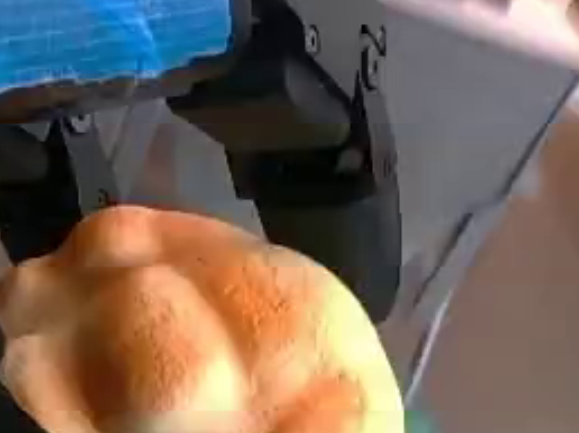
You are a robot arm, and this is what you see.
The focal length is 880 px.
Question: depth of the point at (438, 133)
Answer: 38.9 inches

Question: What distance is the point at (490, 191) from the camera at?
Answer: 40.3 inches

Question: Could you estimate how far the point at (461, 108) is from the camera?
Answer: 38.2 inches

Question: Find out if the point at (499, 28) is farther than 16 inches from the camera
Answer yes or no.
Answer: Yes

